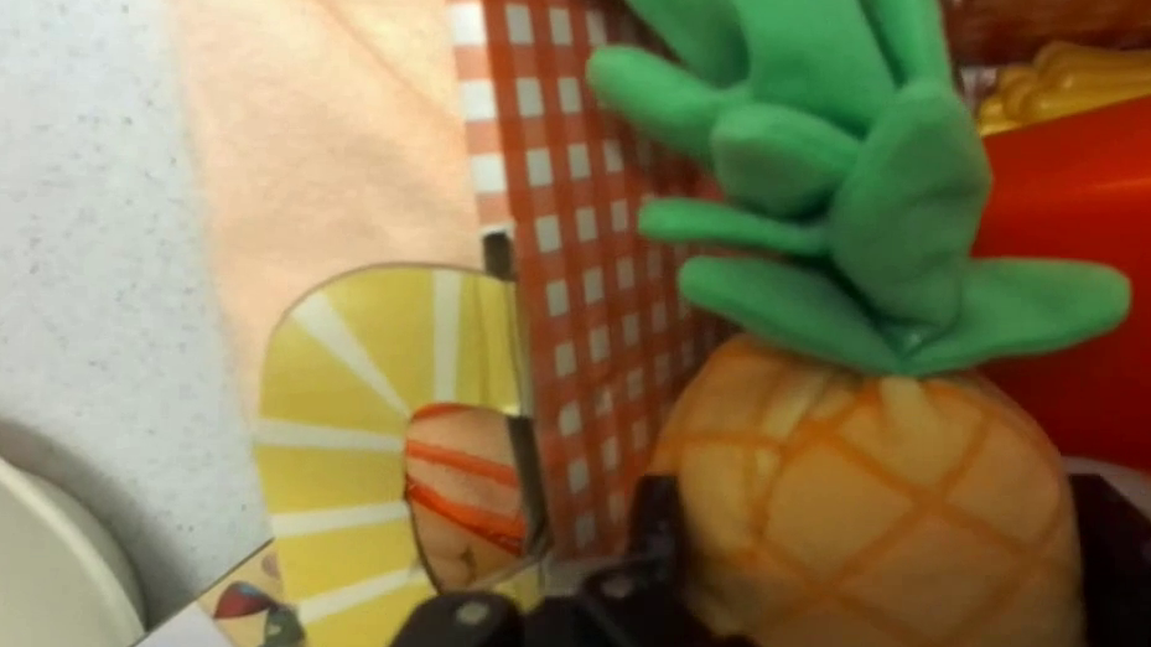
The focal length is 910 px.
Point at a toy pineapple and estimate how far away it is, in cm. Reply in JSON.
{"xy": [874, 485], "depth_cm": 13.7}
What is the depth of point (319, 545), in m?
0.152
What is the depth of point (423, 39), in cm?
22.0
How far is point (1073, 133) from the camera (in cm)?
14.7
